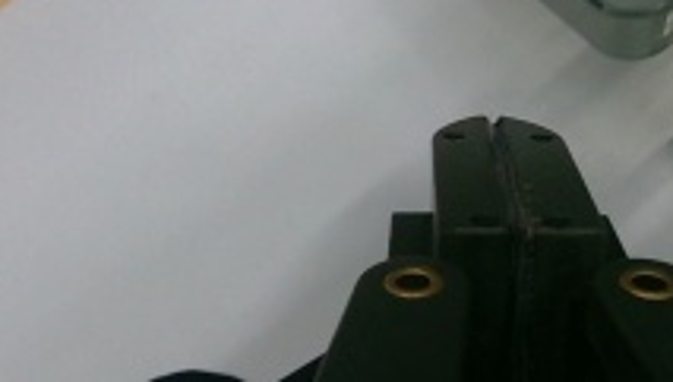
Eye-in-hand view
How far into the scene is point [541, 52], counting from the camera (millimetres)? No need to be exact.
126
Find the depth of point [330, 314]. (Unit: millimetres) No need to be exact.
122
What is the distance between point [497, 4] and point [652, 222], measured point to point (millimetres)? No need to be exact.
53
Compute the norm of the vector from point [33, 159] to point [330, 314]. (Unit: millimetres) No need to be exact.
74
